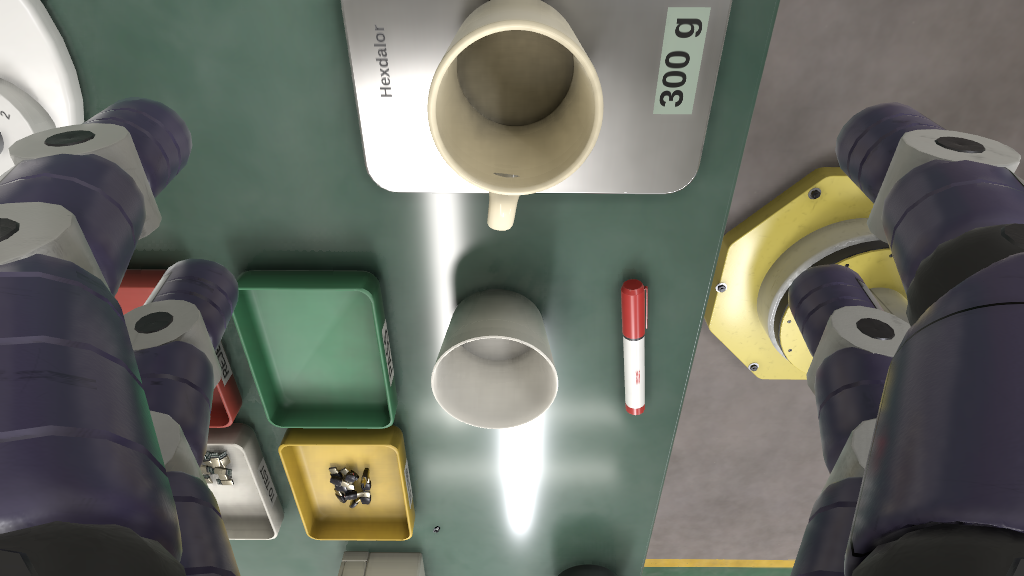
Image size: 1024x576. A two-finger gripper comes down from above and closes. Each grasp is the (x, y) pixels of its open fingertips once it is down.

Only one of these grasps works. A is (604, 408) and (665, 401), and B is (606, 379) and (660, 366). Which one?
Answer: B

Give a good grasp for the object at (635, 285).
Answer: [[609, 348], [654, 345]]

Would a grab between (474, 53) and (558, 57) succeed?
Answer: No

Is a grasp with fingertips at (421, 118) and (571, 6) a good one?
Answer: Yes

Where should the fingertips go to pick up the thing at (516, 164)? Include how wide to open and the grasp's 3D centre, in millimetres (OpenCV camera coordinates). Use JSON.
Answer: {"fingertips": [[439, 50], [593, 60]], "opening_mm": 90, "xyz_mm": [3, -136, 333]}

